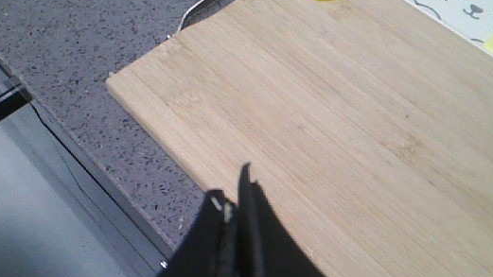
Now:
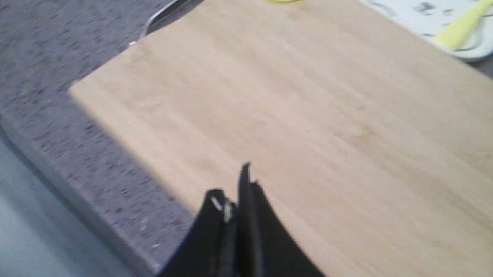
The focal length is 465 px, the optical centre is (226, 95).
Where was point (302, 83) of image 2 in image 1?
[344, 86]
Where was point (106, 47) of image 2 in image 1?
[142, 40]
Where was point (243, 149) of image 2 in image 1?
[283, 153]
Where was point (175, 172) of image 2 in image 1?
[212, 173]
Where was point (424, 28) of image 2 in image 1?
[473, 33]
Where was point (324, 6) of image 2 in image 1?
[367, 5]
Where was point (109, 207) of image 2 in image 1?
[146, 202]
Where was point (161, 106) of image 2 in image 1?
[198, 103]
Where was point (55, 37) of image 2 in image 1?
[90, 27]
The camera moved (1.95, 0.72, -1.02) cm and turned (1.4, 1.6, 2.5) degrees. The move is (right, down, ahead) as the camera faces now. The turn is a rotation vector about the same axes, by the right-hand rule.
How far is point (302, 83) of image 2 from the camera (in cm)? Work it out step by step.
In image 1: (344, 86)
Lens distortion: small
With the camera's turn undone = (344, 86) rotated by (-1.4, -1.6, -2.5) degrees = (330, 93)
Parallax in x = 330 - 302 = 28 px
Pixels from centre = 330 - 226 = 104 px
Depth = (focal length * move right - pixels from centre * move ahead) / parallax = (465 * 1.95 - 104 * (-1.02)) / 28 = (906.75 - (-106.08)) / 28 = 1012.83 / 28 = 36.2 cm
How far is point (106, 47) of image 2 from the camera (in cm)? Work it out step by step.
In image 1: (142, 40)
Lens distortion: small
With the camera's turn undone = (142, 40) rotated by (-1.4, -1.6, -2.5) degrees = (127, 55)
Parallax in x = 127 - 106 = 21 px
Pixels from centre = 127 - 226 = -99 px
Depth = (focal length * move right - pixels from centre * move ahead) / parallax = (465 * 1.95 - (-99) * (-1.02)) / 21 = (906.75 - 100.98) / 21 = 805.77 / 21 = 38.4 cm
